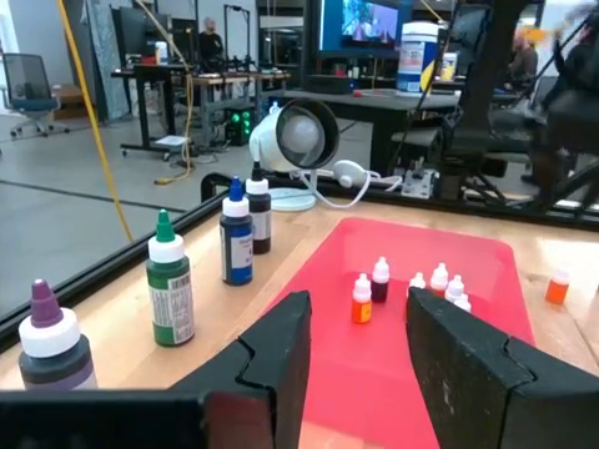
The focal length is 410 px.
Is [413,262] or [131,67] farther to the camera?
[131,67]

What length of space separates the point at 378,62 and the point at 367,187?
72.1 cm

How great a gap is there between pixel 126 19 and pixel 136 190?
1516mm

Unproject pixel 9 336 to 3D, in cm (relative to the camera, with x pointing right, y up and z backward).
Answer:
(-24.6, -9.5, -35.0)

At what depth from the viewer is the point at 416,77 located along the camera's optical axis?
46.57 inches

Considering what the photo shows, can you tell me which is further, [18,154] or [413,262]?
[18,154]

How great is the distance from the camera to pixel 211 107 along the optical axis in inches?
145.51

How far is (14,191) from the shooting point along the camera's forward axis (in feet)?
10.387

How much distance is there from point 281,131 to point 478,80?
1.004 feet

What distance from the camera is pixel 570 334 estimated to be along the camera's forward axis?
0.376 m

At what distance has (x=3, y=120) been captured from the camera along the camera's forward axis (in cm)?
477.8

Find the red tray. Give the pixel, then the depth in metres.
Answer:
(327, 270), 0.418 metres

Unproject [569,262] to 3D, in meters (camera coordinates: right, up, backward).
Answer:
(0.368, -0.052, -0.529)

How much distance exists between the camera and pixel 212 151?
3.911 m

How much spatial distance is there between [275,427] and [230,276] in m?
0.392

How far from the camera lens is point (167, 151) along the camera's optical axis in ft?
11.969

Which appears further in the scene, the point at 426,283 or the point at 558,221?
the point at 558,221

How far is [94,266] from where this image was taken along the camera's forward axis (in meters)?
0.455
